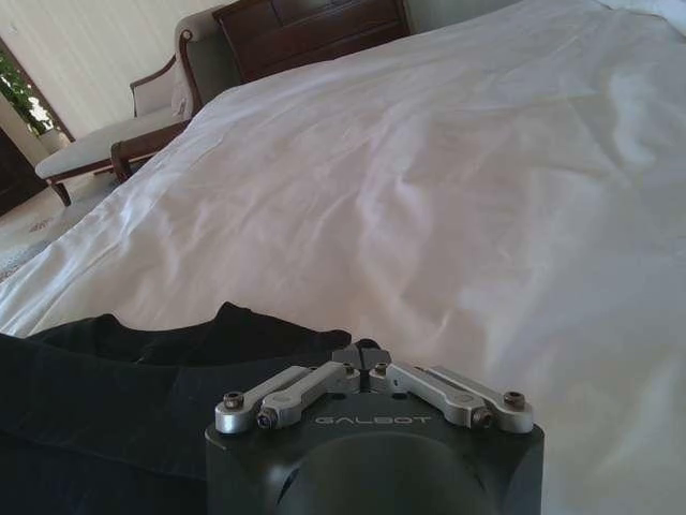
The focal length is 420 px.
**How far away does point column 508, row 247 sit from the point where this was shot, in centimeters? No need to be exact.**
35 centimeters.

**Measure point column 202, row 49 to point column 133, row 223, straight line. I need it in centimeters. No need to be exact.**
246 centimeters.

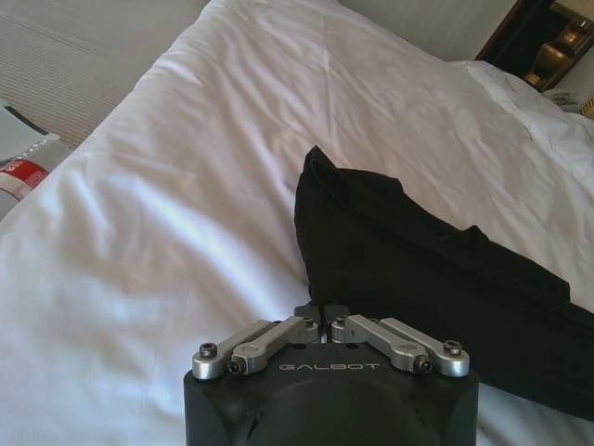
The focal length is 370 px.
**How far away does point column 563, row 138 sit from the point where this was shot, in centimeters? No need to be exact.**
119 centimeters.

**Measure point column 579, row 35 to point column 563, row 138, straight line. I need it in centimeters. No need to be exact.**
160 centimeters.

